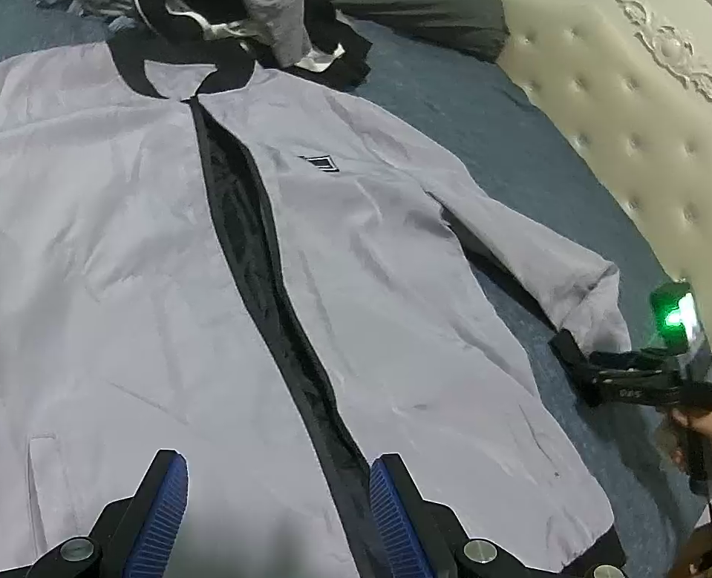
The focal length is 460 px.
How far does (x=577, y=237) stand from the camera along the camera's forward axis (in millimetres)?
671

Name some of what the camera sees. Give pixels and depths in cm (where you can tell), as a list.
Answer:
- cream tufted headboard (661, 131)
- light grey jacket (97, 280): 23.9 cm

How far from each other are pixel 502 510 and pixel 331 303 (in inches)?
7.50

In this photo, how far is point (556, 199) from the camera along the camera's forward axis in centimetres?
71.5

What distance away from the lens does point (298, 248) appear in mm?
341

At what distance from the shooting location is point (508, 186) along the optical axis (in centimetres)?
65.6

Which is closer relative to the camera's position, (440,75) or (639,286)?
(639,286)

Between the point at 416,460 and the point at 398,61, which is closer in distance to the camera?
the point at 416,460

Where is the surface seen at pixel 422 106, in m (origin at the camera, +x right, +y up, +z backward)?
(0.115, 0.292, -0.691)

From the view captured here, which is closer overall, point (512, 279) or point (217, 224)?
point (217, 224)

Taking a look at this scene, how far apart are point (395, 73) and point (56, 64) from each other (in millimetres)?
558

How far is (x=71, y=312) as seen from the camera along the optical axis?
0.718 ft

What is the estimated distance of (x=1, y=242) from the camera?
20.8cm

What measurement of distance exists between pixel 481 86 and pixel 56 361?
959 mm

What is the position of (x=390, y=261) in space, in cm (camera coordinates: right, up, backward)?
(2.9, 2.3, -38.9)

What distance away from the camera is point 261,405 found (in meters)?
0.251

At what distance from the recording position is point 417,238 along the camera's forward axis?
0.429 m

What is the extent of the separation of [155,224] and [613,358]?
0.421m
